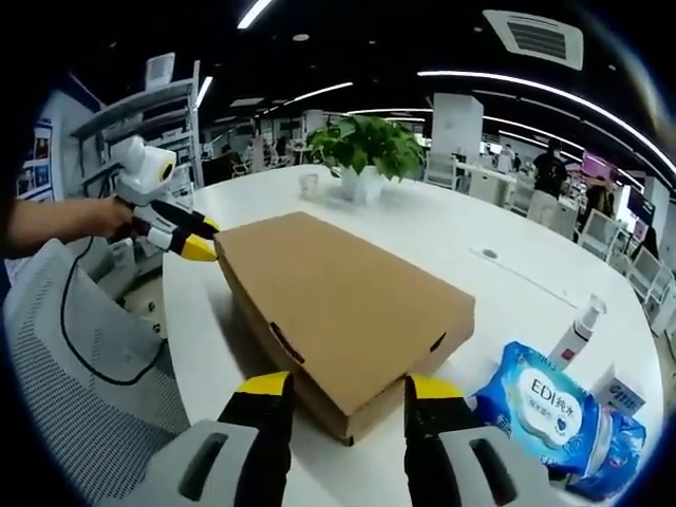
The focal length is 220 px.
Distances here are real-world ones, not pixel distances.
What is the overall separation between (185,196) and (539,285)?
1.35 metres

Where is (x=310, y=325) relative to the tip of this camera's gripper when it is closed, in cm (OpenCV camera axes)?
(-3.4, -2.2, 0.5)

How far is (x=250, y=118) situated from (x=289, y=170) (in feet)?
17.50

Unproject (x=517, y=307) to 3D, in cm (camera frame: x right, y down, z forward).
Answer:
(28.3, 6.1, 29.2)

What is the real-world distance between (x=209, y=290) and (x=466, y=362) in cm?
39.5

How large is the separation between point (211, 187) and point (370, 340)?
1.50 m

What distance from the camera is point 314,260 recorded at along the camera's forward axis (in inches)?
7.97

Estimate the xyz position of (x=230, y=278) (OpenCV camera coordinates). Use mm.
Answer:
(-119, 7, 206)

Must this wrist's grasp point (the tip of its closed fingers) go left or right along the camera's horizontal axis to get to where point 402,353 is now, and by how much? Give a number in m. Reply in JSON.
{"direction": "right", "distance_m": 0.020}

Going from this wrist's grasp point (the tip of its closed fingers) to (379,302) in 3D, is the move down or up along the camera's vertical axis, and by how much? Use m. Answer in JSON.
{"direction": "up", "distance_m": 0.033}

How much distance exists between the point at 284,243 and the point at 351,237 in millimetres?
73

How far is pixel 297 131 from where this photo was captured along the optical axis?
532.2cm

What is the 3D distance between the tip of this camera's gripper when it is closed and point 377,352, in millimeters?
15

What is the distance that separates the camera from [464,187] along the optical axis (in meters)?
2.87

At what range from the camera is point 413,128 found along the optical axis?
486.9 centimetres

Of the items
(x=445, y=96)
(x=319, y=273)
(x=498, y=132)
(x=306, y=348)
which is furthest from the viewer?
(x=498, y=132)

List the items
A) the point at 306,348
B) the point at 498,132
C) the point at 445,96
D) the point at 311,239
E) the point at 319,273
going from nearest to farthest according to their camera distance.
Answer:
the point at 306,348 → the point at 319,273 → the point at 311,239 → the point at 445,96 → the point at 498,132

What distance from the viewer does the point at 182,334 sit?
0.24 m

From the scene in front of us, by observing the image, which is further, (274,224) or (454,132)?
(454,132)

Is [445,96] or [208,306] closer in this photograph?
[208,306]

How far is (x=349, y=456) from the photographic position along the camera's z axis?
0.14 meters

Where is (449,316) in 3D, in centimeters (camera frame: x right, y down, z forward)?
(7.2, 3.2, 14.4)

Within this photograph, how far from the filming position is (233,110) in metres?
4.43

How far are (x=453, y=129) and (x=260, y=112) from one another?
5.12 metres

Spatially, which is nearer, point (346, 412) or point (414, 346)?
point (346, 412)

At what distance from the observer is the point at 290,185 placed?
98.7cm

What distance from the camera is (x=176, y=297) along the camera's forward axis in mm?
308
